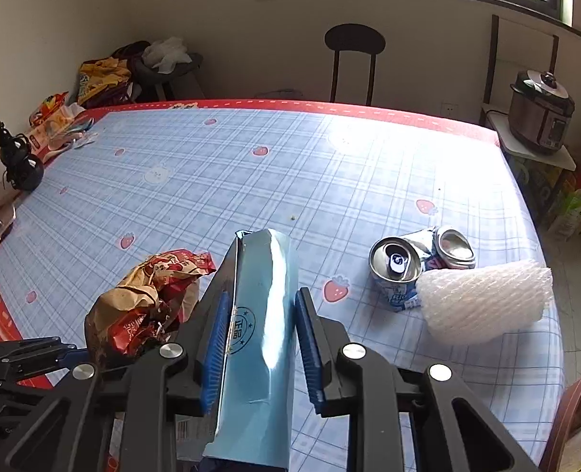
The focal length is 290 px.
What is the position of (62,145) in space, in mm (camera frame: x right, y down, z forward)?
(-712, -282, 688)

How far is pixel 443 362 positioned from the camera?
0.225 m

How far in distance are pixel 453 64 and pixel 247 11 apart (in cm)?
94.9

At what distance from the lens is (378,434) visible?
50 mm

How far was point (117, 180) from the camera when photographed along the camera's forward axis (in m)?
0.490

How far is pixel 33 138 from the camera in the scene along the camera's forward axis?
69.6 cm

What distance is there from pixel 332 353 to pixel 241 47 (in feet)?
4.750

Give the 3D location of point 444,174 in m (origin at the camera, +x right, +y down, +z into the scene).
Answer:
(0.221, -0.084, 0.372)

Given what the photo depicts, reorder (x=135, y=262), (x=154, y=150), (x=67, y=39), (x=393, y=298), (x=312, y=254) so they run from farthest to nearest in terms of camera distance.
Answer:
(x=67, y=39), (x=154, y=150), (x=135, y=262), (x=312, y=254), (x=393, y=298)

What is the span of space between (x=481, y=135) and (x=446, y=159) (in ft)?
0.395

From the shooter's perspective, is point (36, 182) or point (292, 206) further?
point (36, 182)

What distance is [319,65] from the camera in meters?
1.174

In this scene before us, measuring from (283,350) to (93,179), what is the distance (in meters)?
0.607

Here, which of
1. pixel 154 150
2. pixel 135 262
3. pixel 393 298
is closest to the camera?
pixel 393 298

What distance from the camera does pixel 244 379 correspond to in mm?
87

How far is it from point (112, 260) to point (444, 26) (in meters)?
1.369

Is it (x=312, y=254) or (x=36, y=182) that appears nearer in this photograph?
(x=312, y=254)

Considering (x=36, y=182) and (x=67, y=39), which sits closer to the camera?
(x=36, y=182)

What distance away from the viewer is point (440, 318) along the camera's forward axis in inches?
8.23

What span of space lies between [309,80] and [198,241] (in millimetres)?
1176

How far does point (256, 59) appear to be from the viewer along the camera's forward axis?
1.209m

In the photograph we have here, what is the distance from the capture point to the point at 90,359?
0.178 meters

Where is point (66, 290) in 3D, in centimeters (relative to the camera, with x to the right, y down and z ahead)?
(-32.8, 8.6, 33.7)
